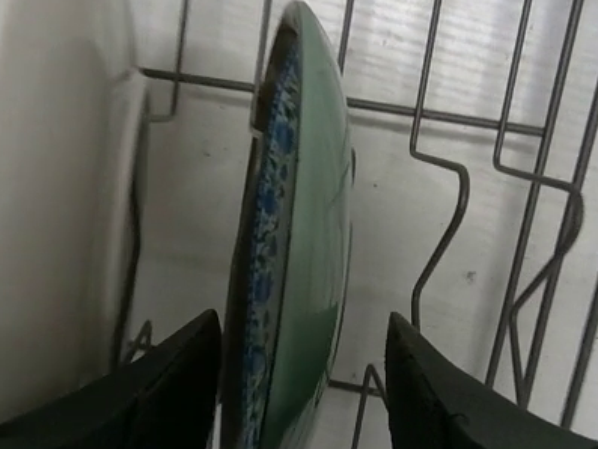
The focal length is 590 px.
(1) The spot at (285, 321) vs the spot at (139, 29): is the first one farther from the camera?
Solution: No.
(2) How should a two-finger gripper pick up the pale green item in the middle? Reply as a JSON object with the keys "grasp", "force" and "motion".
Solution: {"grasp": "close one finger on each flat face, near the edge", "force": "gentle but firm, as it may be breakable", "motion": "lift it straight out slowly, without knocking the things around it"}
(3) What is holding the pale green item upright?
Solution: A wire rack
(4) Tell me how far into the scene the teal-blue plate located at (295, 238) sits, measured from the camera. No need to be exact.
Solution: Approximately 12 centimeters.
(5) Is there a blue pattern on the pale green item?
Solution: Yes, along its rim
